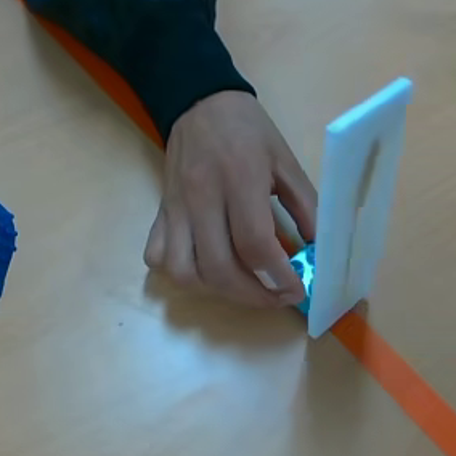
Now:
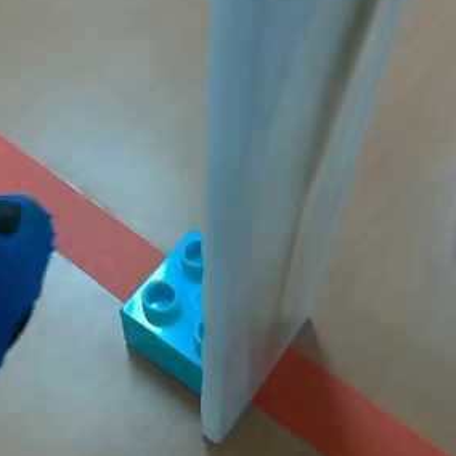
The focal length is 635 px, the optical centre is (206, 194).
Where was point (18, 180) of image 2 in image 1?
hidden
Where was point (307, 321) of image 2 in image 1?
[362, 300]
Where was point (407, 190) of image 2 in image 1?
[437, 252]
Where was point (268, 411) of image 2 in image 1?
[338, 335]
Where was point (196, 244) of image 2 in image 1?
[320, 250]
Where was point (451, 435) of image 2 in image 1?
[425, 368]
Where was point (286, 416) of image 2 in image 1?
[346, 339]
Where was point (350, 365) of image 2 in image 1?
[383, 326]
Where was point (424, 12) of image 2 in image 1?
out of view
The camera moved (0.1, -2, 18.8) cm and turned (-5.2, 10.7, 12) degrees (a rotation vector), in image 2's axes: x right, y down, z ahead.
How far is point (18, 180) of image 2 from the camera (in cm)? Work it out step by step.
Same point in image 1: hidden, so can't triangulate
Depth ≈ 19.6 cm
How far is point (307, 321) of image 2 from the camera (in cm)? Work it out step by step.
Same point in image 1: (362, 300)
Lens distortion: small
With the camera's turn undone = (362, 300) rotated by (5.2, -10.7, -12) degrees = (252, 218)
Parallax in y = 218 − 321 = -103 px
Pixels from centre = 218 − 194 = 24 px
Depth = (focal length × move down − pixels from centre × move ahead) ÷ parallax = (635 × (-2) − 24 × 18.8) ÷ (-103) = (-1270 − 451.2) ÷ (-103) = -1721.2 ÷ (-103) = 16.7 cm
